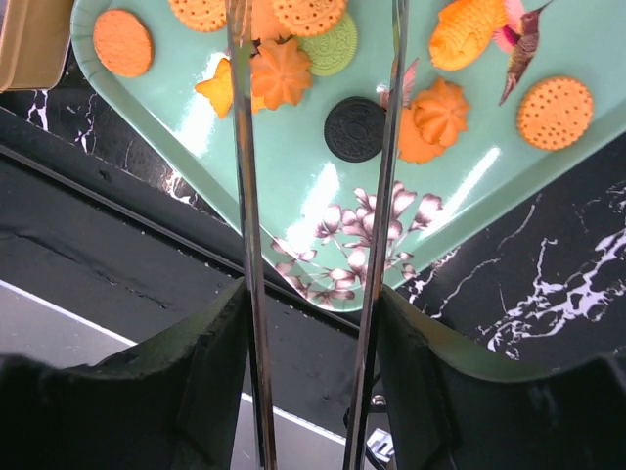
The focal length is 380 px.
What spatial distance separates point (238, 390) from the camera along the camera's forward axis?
0.121 metres

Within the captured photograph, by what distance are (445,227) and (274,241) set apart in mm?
141

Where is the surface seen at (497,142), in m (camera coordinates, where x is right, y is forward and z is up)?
(0.132, 0.278, 0.070)

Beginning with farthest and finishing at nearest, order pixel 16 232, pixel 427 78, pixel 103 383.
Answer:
pixel 16 232
pixel 427 78
pixel 103 383

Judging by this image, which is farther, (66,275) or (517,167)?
(66,275)

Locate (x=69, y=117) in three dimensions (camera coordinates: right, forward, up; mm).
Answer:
(-197, 303, 97)

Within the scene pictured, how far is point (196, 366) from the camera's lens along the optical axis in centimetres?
8.1

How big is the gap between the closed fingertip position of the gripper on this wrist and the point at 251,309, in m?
0.025

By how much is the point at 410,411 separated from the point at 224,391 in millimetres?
49

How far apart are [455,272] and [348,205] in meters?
0.110

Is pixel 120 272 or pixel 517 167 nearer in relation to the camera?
pixel 517 167

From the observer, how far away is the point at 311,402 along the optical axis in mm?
393

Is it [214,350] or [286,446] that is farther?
[286,446]

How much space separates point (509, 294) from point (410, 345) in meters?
0.279

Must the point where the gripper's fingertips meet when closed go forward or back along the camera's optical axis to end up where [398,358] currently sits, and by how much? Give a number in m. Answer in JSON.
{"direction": "back", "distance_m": 0.043}

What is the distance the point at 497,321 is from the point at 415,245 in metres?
0.110

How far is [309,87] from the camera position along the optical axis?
0.262 meters

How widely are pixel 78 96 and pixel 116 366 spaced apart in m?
0.302

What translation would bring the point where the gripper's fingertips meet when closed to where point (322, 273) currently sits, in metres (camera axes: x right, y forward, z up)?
(0.006, 0.185, -0.011)

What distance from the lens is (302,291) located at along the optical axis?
0.326 metres

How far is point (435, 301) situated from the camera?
1.115 feet

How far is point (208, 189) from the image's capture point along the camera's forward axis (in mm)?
303

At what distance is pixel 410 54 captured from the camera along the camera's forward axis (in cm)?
25.9

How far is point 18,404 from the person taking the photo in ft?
0.126

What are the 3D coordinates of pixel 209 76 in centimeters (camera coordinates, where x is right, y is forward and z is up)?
(-7.8, 27.7, 11.8)

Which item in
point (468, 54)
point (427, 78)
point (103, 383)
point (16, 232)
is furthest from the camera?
point (16, 232)

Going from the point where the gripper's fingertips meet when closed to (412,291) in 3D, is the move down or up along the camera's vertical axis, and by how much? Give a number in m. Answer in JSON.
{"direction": "down", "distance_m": 0.027}
